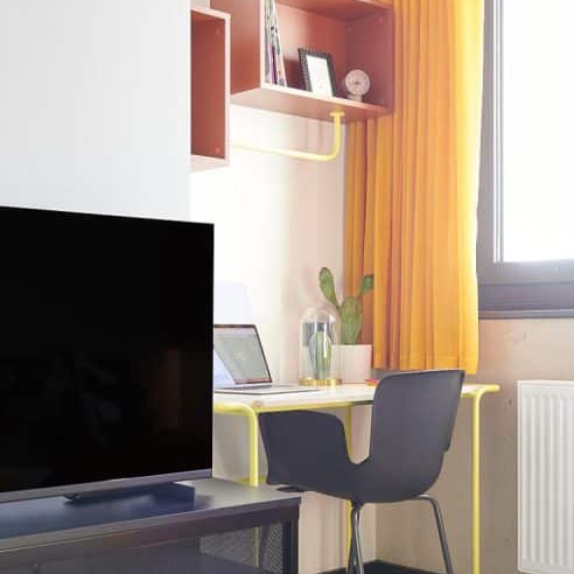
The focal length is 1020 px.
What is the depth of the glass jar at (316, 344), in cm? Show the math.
Edges: (319, 304), (319, 385)
Physical size ≈ 26.3 cm
Apparent size = 385 − 304 = 81 px
Distance = focal length × physical size / apparent size = 1020 × 26.3 / 81 = 331.2 cm
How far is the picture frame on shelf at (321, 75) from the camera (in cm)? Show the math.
Edges: (300, 49), (336, 96)
Physical size ≈ 19.5 cm
Apparent size = √((336 − 300)² + (96 − 49)²) = 59 px
Distance = focal length × physical size / apparent size = 1020 × 19.5 / 59 = 337.1 cm
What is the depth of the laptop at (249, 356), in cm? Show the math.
Edges: (215, 382), (278, 382)
Physical size ≈ 19.6 cm
Apparent size = 278 − 215 = 63 px
Distance = focal length × physical size / apparent size = 1020 × 19.6 / 63 = 317.3 cm
